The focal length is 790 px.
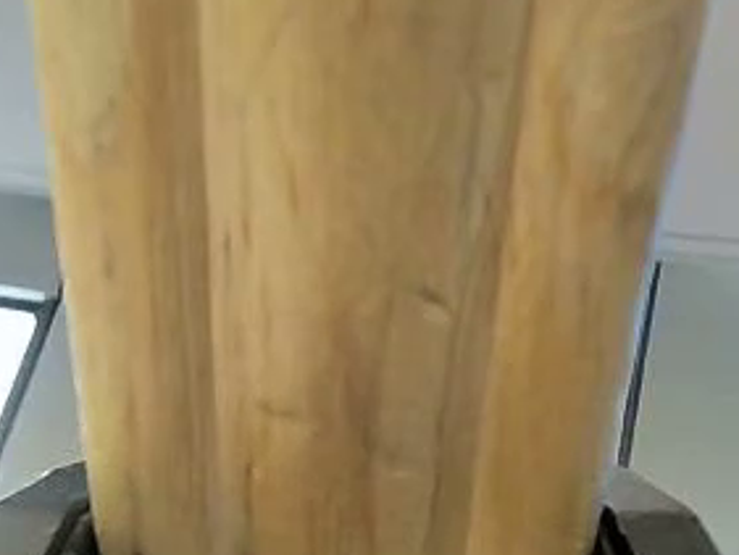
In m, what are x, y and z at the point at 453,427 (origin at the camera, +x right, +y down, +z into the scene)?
(0.007, 0.012, 0.062)

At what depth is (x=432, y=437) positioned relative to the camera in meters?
0.06

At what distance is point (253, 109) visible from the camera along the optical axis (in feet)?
0.20

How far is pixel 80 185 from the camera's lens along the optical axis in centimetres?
6.2

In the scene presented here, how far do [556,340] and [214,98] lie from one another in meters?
0.03

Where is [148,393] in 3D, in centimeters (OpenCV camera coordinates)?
(-1.8, 0.9, 6.4)

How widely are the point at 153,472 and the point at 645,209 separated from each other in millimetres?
44

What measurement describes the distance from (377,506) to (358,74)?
33 mm

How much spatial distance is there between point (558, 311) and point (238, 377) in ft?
0.08

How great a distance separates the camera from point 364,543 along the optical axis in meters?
0.06

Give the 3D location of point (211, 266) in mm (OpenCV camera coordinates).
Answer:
(-12, -1, 62)

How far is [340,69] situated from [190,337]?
0.02 m

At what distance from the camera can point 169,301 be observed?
2.45 inches

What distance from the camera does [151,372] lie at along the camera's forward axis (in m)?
0.06

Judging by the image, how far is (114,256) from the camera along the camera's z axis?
2.46 inches

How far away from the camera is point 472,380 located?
0.06 metres

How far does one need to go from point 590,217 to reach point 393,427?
22mm

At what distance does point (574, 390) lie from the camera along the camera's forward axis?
0.06m
